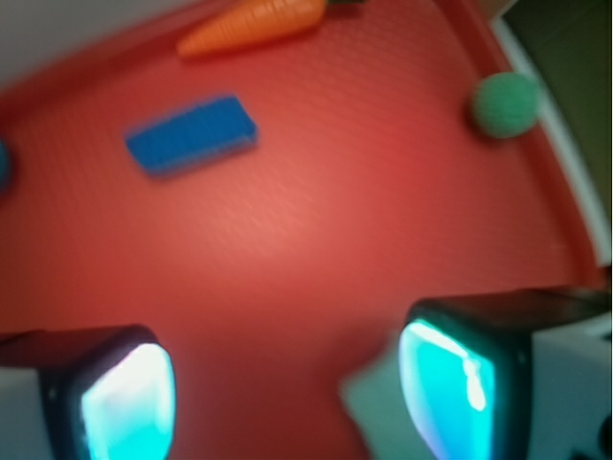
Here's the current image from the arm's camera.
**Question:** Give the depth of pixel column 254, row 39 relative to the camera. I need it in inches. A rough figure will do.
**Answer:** The depth is 8 in.

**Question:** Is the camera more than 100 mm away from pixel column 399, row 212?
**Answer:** Yep.

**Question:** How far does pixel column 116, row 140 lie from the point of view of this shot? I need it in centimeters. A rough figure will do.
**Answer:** The camera is 19 cm from pixel column 116, row 140.

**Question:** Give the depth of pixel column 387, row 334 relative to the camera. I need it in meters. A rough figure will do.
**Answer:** Depth: 0.20 m.

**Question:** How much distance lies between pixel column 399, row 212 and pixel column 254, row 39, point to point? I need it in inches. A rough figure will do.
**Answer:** Estimated: 6 in.

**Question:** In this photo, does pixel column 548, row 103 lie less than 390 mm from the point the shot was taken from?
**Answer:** Yep.

